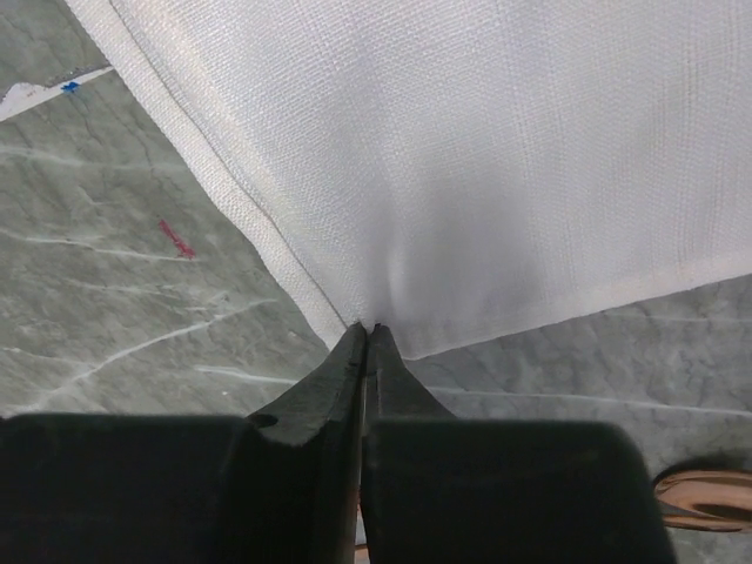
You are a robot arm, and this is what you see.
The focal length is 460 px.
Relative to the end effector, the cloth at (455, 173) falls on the right.
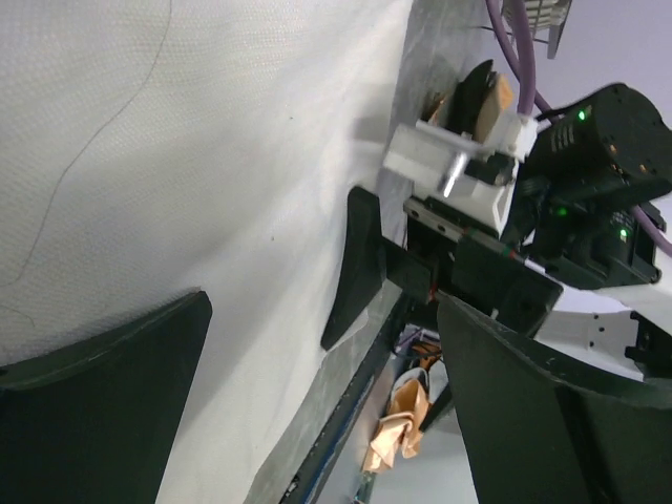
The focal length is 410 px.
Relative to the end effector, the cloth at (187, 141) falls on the left.
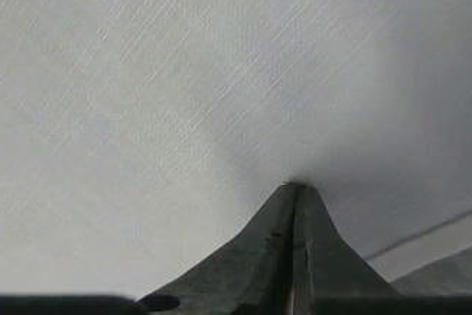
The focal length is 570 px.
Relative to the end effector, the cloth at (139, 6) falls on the left.
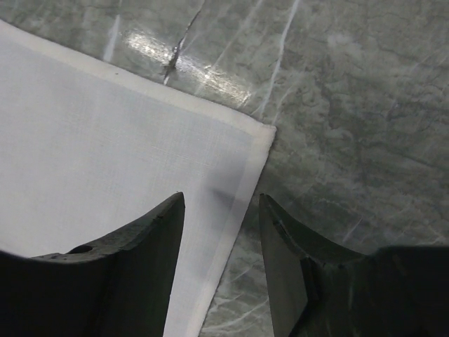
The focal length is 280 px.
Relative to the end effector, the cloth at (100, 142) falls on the left.
